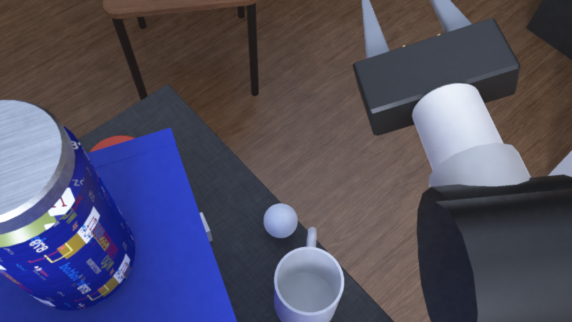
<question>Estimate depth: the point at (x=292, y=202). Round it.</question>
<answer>169 centimetres</answer>
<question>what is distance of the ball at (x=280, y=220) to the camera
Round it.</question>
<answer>64 centimetres</answer>
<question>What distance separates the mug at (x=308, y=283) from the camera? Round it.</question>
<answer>64 centimetres</answer>
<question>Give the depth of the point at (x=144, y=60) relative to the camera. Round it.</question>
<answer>196 centimetres</answer>
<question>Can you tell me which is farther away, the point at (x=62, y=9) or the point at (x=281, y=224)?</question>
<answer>the point at (x=62, y=9)</answer>
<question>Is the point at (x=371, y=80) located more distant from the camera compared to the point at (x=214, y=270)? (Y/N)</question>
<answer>Y</answer>
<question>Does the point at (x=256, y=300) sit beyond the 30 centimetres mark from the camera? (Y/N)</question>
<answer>Y</answer>
